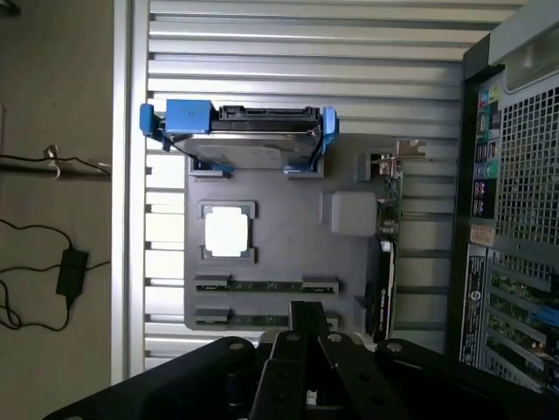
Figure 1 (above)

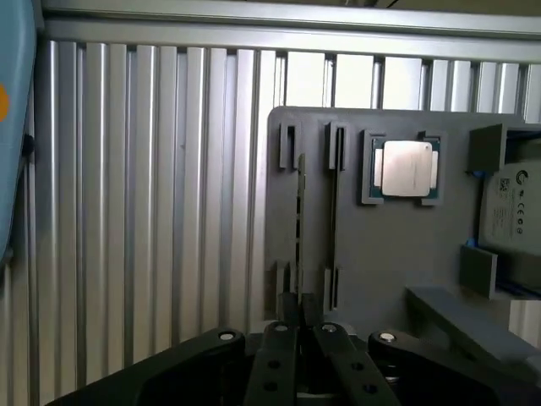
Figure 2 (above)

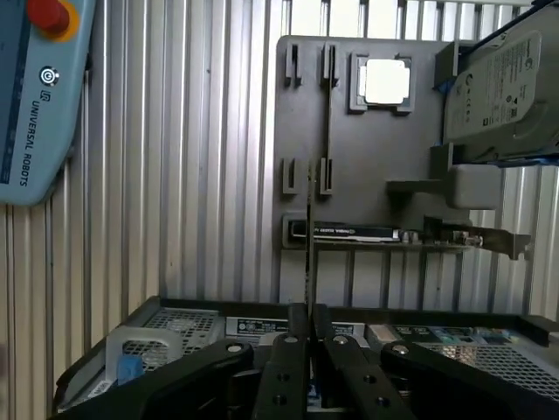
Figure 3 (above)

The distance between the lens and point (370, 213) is 356 mm.
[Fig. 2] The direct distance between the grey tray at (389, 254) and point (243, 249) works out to 119 mm.
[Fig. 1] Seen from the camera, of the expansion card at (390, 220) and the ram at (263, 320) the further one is the ram.
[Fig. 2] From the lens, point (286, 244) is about 270 mm away.
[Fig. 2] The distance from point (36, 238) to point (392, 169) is 292 mm.
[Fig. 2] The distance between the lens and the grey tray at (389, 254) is 270 mm.
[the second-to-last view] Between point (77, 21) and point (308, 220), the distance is 243 mm.
